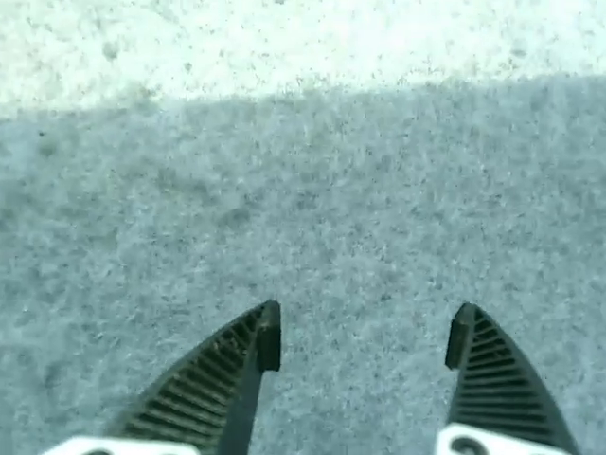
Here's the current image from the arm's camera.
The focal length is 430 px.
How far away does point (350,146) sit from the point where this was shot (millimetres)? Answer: The depth is 173 millimetres.
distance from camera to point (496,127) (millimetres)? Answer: I'd say 182 millimetres.
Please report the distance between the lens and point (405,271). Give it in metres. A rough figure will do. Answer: That's 0.16 metres.
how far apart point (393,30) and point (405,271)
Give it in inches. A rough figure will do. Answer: Close to 4 inches.
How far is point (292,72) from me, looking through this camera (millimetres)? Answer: Somewhere near 182 millimetres.
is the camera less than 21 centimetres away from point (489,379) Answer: Yes.
